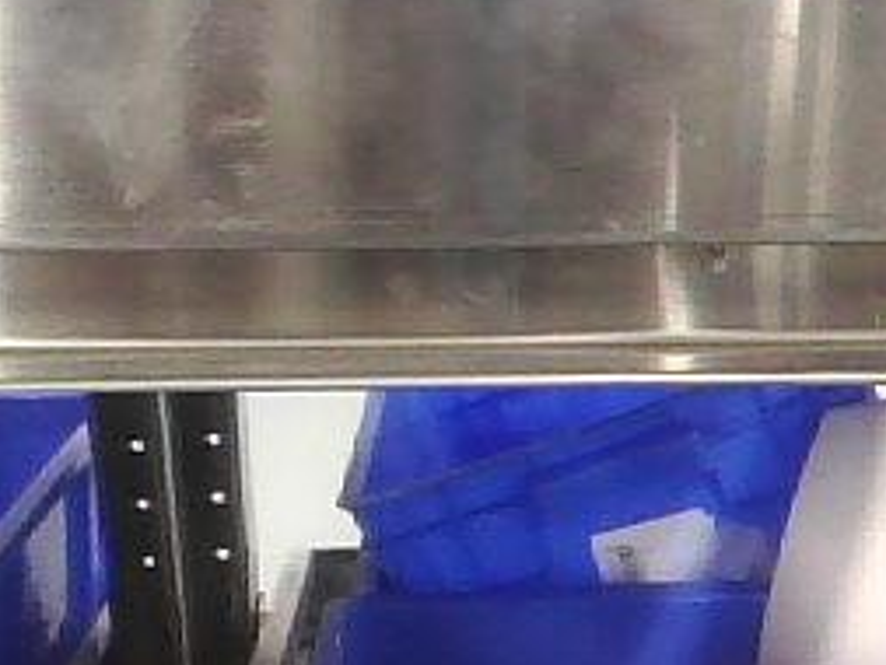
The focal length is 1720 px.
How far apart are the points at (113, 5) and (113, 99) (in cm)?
1.9
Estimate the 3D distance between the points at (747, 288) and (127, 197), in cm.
13.7
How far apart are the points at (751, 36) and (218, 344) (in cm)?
13.7
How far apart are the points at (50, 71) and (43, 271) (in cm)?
5.7
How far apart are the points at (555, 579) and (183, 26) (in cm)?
69.2
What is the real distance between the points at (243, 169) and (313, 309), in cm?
4.9
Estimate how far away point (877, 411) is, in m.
0.960
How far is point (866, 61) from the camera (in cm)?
34.3
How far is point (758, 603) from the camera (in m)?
0.960
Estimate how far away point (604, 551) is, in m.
1.006
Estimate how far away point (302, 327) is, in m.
0.390
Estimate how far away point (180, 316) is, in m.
0.389
